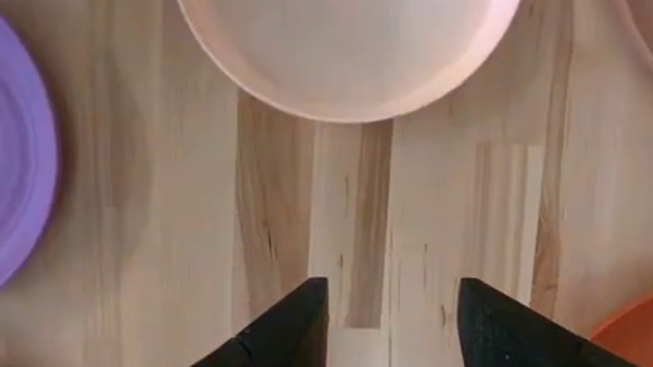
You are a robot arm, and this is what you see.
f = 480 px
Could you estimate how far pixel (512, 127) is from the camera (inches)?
About 10.7 in.
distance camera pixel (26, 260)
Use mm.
Depth: 262 mm.
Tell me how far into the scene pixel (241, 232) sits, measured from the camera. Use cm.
The camera is 28.1 cm from pixel (241, 232).
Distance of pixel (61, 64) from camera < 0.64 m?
Yes
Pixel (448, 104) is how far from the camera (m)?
Pixel (448, 104) sits about 0.273 m away.
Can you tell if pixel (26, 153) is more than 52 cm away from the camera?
No
